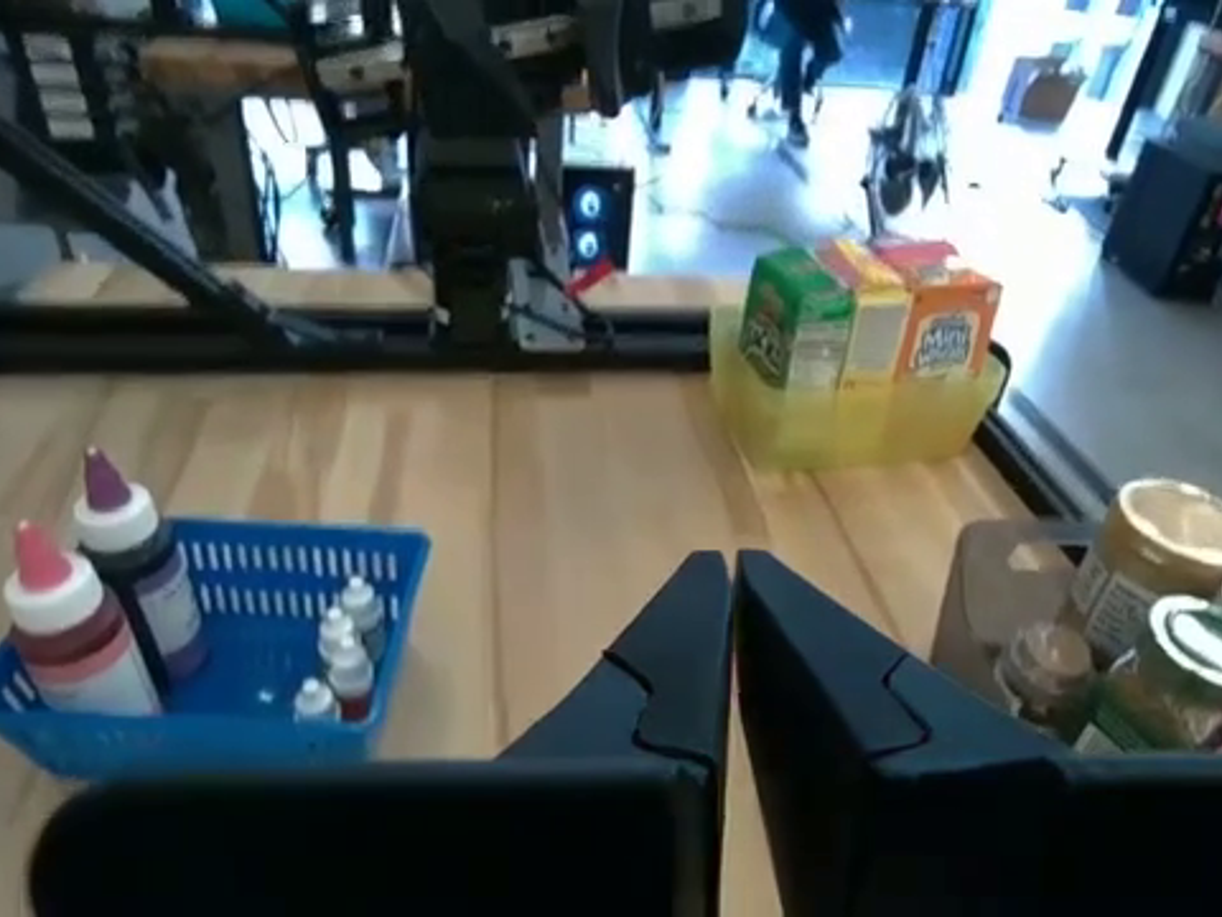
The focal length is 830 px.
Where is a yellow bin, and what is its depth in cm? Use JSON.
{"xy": [805, 431], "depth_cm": 54.8}
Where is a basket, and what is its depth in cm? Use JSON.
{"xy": [273, 569], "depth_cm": 39.7}
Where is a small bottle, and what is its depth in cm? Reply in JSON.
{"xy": [70, 625], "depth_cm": 29.6}
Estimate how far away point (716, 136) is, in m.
4.294
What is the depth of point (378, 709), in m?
0.318
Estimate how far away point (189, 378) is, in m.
0.589
